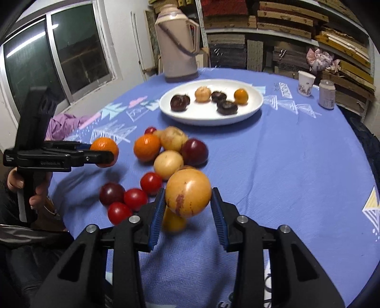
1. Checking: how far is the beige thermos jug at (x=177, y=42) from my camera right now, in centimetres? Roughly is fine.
Looks like 45 centimetres.
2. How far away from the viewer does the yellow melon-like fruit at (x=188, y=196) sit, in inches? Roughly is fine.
4 inches.
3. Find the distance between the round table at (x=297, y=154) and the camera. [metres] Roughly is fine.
Depth: 0.20 metres.
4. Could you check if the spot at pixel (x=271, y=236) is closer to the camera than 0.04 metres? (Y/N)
N
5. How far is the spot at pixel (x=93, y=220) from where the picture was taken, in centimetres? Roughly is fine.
Close to 17 centimetres.
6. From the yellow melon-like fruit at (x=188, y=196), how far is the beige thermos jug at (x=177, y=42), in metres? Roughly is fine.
0.59 metres
